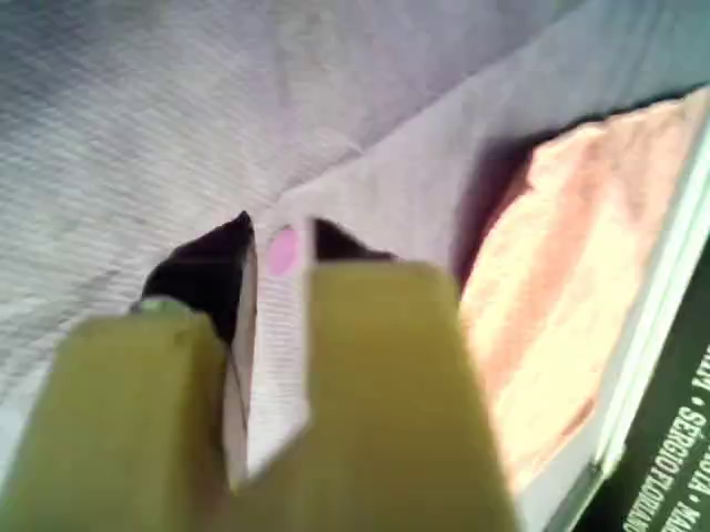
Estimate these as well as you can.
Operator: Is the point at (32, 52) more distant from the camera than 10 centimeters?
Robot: nope
